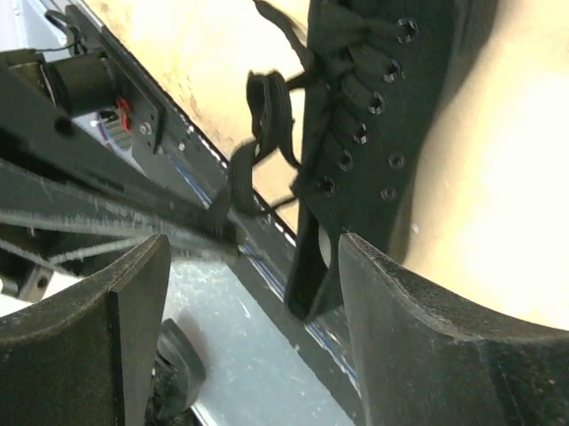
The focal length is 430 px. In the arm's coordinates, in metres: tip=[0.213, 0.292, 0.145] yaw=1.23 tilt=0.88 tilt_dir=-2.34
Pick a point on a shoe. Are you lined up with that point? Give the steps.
Shoe: at (399, 18)
Going straight down, the gripper lands at: (399, 157)
Offset right in the image: about -0.009 m
Offset up in the image: about 0.062 m
Image right, in the arm's axes = (cos(yaw), sin(yaw)) = (cos(1.23), sin(1.23)) = (0.334, 0.942)
Image up, in the arm's axes = (-sin(yaw), cos(yaw)) = (-0.942, 0.334)
Move = offset right * image right + offset up * image up = -0.009 * (0.334, 0.942) + 0.062 * (-0.942, 0.334) = (-0.061, 0.012) m
Goal = tip + move = (0.213, 0.292) + (-0.061, 0.012) = (0.152, 0.304) m
Distance to move = sqrt((-0.061)^2 + 0.012^2) = 0.062 m
Lined up (within 0.02 m)? 0.062 >= 0.02, so no
